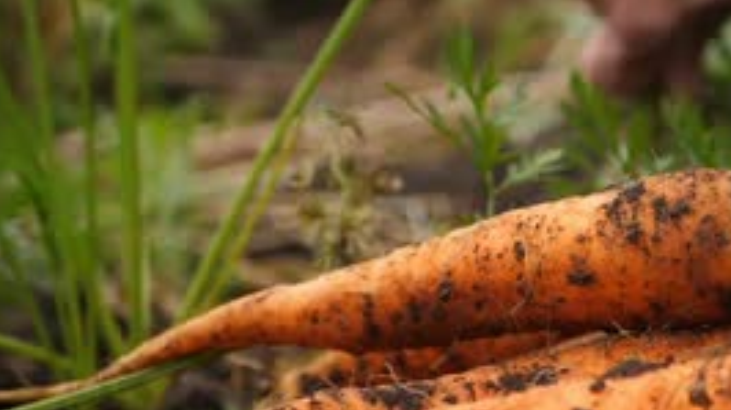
The vector from the green stem near 86,114 to the small green plant near 485,125 has a length of 9.8 cm.
By my estimate, the green stem near 86,114 is 58.1 cm from the camera.
